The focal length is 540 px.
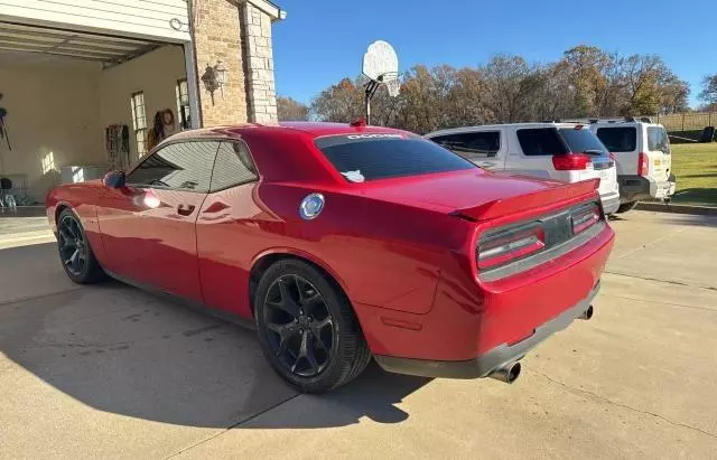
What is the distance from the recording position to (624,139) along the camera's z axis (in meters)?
9.51

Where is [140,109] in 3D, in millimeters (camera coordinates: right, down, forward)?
(-6283, -3489, 15578)

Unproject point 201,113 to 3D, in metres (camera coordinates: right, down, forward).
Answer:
(-3.24, -2.40, 11.13)

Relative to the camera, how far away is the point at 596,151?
7.76 metres

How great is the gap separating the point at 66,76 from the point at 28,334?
15.4m

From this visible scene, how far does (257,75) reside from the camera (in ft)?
38.7

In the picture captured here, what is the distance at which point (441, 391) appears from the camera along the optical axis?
3049 millimetres

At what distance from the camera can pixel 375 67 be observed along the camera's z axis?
11.7m

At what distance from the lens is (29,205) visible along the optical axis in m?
15.9

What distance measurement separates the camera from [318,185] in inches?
116

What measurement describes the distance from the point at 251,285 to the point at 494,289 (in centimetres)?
155

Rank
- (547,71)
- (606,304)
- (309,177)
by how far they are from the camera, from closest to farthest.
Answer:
(309,177) < (606,304) < (547,71)

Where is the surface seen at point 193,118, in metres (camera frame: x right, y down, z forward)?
(-3.45, -2.34, 11.29)

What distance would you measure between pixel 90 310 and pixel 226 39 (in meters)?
8.23

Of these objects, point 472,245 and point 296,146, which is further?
point 296,146

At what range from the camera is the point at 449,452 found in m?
2.46

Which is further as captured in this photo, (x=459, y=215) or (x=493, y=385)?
(x=493, y=385)

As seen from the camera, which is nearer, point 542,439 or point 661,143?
point 542,439

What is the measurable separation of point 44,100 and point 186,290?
51.8 feet

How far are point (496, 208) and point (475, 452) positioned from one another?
1.11 meters

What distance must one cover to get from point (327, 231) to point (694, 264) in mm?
5056

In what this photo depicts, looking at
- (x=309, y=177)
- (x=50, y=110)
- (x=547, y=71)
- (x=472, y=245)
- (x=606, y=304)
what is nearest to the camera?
(x=472, y=245)

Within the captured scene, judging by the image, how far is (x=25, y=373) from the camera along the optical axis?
3.31 m
